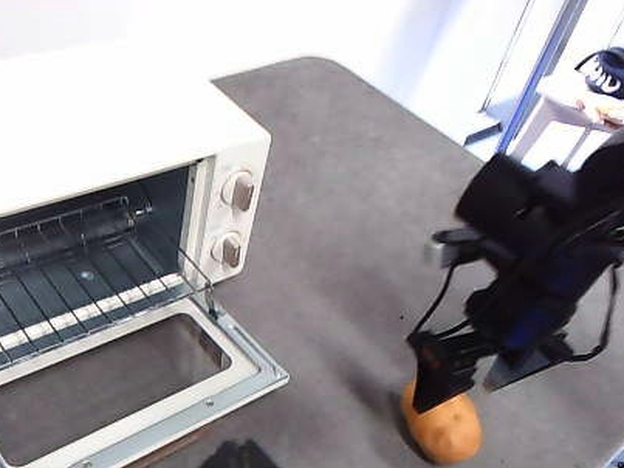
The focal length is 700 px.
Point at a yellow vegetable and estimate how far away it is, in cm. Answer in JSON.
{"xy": [448, 436], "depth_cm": 64.1}
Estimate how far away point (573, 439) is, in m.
0.721
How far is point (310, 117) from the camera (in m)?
1.059
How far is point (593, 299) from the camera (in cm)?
87.5
